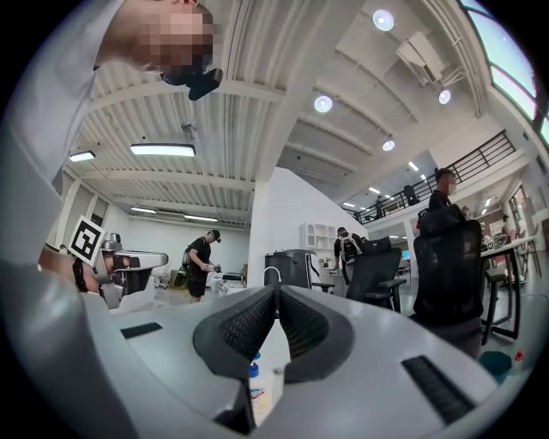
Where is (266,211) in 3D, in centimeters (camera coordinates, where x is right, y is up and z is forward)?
(-22.5, 14.4, 224.3)

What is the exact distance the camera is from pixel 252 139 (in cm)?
176.7

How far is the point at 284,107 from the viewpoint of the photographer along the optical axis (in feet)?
3.652

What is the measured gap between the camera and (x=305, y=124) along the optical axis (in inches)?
178.49

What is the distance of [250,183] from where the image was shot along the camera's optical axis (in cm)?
278.3

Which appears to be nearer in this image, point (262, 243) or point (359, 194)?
point (262, 243)

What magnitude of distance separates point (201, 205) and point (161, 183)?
4.644 feet

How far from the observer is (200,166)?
7.468 feet

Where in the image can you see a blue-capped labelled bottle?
(256, 390)

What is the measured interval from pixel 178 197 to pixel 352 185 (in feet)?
26.506

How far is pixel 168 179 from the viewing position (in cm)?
234.7

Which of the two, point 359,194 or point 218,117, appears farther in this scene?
point 359,194

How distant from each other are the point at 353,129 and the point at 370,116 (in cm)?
99.0

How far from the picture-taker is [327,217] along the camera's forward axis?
368.4 cm

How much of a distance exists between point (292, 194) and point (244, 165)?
5.402ft

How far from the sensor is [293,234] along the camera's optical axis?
315.0cm

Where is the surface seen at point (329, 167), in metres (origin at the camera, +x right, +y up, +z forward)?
(2.783, 2.861, 6.542)
